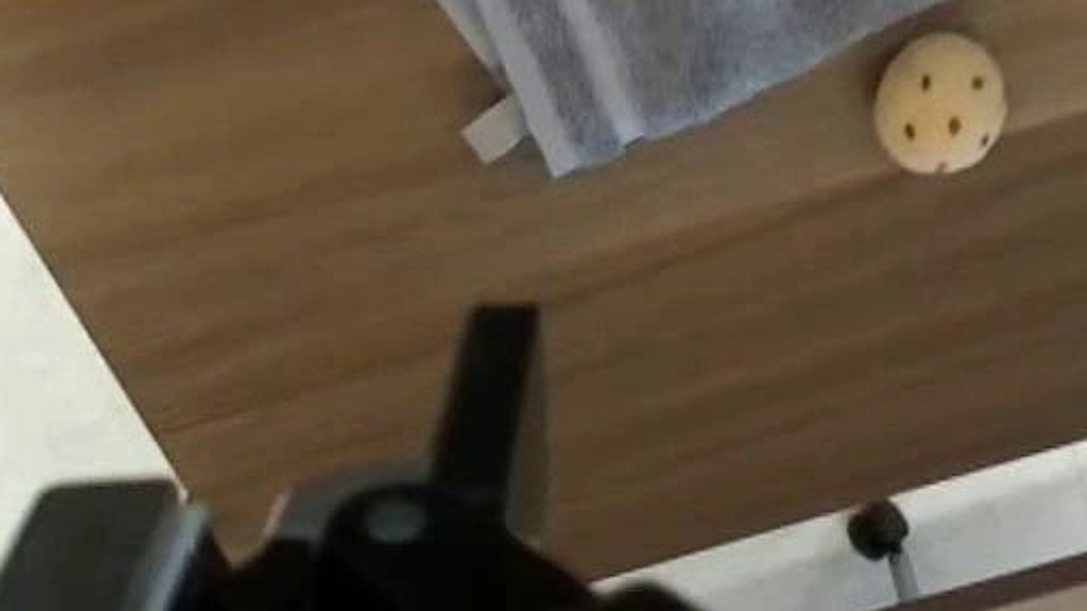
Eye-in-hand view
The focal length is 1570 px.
Question: Looking at the gripper camera image, is the cookie wider than 2 cm?
Answer: Yes.

Question: Should the cookie be slid right or left to be centred horizontally, assuming the camera doesn't move?
Answer: left

